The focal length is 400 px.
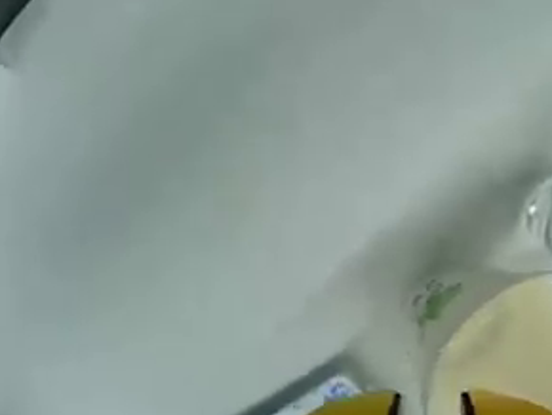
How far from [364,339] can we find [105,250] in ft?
0.47

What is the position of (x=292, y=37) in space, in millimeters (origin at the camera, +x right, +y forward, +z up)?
(3, 187, 83)

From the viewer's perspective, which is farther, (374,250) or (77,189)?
(77,189)

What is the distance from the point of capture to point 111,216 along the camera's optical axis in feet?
0.66

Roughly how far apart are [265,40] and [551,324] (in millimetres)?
174

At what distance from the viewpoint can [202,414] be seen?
197 millimetres

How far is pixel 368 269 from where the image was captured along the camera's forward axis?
0.603 ft

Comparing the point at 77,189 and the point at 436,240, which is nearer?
the point at 436,240

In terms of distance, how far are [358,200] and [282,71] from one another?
7.2cm

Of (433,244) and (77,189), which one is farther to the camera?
(77,189)

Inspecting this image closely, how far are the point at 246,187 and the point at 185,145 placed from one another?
0.124 ft

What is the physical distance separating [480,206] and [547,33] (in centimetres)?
10.8

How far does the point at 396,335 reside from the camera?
18.2 centimetres

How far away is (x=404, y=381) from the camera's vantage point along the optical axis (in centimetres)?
18.3

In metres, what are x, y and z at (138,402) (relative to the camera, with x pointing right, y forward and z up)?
(-0.088, 0.203, -0.106)

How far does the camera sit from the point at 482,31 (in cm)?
17.4

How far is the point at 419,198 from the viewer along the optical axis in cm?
18.0

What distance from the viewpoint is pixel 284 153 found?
18.8cm

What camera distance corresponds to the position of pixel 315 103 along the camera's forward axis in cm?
18.6

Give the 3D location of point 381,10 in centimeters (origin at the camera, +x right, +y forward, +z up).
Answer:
(4.7, 18.1, 10.0)

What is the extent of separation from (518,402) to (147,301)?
0.573ft
